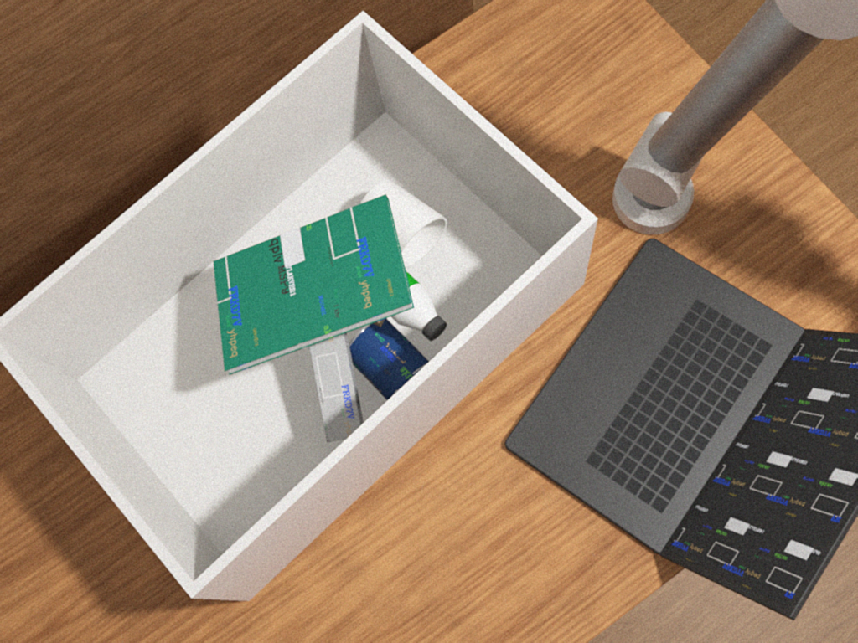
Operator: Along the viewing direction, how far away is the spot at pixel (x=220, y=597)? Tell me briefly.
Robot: Close to 105.2 cm.
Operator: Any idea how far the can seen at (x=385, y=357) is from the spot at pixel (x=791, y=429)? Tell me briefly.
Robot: Best guess: 49.6 cm.
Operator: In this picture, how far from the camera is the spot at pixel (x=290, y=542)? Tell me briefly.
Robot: Its depth is about 110.7 cm.
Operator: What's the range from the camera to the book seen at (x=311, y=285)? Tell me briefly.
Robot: Maybe 112.7 cm.
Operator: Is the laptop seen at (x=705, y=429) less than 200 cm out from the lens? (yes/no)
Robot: Yes.
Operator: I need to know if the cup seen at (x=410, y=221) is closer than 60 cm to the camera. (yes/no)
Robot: No.
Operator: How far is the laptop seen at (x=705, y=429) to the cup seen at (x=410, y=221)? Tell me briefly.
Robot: Roughly 46.0 cm in a straight line.
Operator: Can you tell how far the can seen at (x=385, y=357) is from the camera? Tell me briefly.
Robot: Around 117.3 cm.
